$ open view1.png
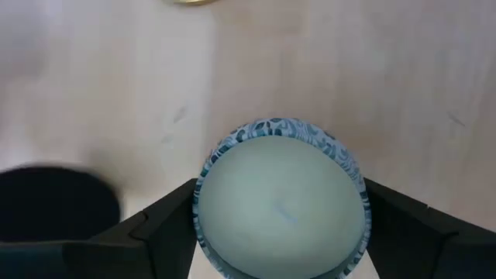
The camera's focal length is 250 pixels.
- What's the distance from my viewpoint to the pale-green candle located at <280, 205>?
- 8.8 centimetres.
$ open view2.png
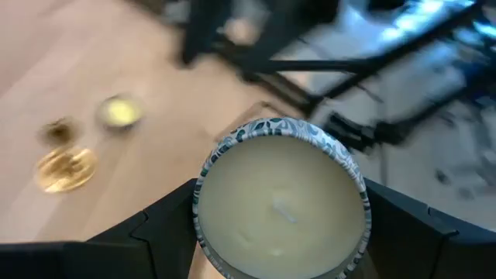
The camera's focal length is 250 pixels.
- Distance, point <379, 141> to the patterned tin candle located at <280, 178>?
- 80.3 centimetres.
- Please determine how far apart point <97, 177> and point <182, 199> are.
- 40.2 centimetres.
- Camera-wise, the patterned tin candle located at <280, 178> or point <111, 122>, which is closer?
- The patterned tin candle located at <280, 178>.
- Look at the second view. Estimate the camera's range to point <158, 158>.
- 47.7 centimetres.
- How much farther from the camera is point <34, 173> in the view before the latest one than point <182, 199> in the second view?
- 5.4 centimetres.
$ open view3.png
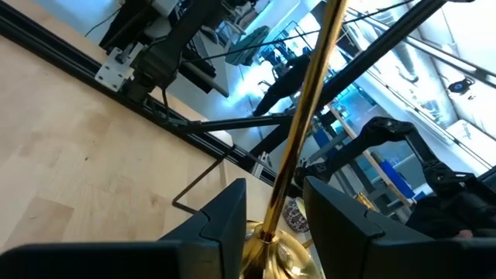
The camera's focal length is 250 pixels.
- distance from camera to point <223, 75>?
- 104.5 centimetres.
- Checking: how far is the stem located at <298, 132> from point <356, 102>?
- 535.6 centimetres.
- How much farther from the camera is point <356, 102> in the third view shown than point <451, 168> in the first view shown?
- 482.3 centimetres.
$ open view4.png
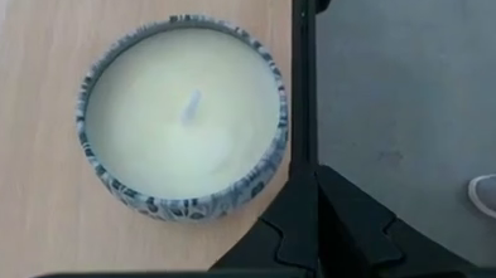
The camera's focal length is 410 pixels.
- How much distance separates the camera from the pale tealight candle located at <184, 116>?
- 13.1 centimetres.
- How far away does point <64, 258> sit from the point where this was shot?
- 13.9 centimetres.
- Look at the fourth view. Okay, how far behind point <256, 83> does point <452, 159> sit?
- 103.5 centimetres.
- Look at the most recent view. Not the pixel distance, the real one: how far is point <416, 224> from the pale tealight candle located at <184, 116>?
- 112.8 centimetres.
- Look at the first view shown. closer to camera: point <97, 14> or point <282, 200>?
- Point <282, 200>.
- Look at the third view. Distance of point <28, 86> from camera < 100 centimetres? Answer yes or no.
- Yes.
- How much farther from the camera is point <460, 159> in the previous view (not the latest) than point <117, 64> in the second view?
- 390.2 centimetres.
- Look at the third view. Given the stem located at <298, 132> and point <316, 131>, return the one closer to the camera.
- The stem located at <298, 132>.
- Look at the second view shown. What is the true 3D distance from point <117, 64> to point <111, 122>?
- 14.4 centimetres.
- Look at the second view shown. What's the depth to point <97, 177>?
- 41.1 centimetres.
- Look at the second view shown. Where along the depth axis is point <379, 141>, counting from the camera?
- 78.5 centimetres.
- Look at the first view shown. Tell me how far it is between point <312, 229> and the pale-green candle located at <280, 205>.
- 1.4 centimetres.
